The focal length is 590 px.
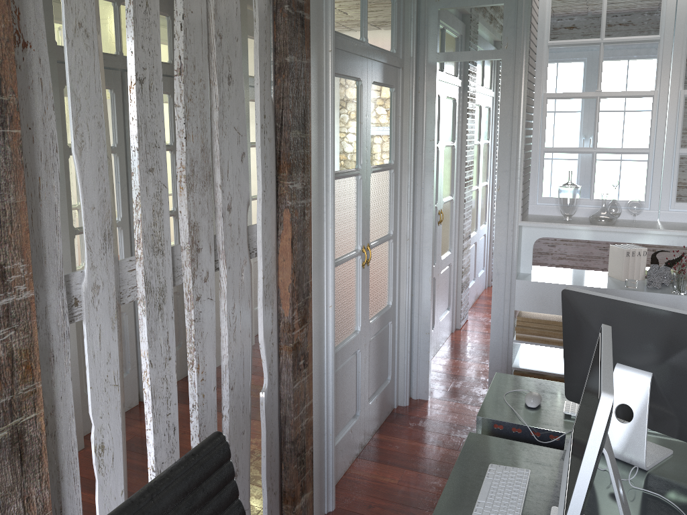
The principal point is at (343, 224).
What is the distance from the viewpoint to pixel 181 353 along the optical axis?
4152 mm

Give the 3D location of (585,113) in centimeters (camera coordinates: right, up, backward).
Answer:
(145, 67, -357)

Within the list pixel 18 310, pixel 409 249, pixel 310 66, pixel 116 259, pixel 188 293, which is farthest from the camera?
pixel 409 249

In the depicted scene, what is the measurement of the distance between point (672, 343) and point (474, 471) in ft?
2.24

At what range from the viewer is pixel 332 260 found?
255 cm

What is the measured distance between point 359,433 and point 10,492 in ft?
7.21

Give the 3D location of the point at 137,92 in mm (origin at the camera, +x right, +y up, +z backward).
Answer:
(-527, 339, -1522)

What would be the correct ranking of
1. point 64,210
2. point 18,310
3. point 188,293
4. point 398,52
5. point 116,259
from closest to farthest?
point 18,310 → point 116,259 → point 188,293 → point 64,210 → point 398,52

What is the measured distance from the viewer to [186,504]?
49.4 inches

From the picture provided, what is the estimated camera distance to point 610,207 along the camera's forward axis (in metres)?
3.43

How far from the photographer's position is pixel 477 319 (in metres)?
5.51

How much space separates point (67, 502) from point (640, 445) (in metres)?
1.56

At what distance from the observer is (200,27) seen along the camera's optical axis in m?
1.73

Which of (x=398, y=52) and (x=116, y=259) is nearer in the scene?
(x=116, y=259)

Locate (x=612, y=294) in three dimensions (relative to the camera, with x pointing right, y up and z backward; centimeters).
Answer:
(150, -39, -332)

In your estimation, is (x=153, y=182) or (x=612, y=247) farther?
(x=612, y=247)

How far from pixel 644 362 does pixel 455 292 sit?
336 cm

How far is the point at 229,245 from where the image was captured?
6.38ft

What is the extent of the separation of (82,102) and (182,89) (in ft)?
1.20

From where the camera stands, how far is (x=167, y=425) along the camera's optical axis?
1712 millimetres

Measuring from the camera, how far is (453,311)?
5124mm

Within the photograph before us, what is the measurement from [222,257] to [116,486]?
72cm
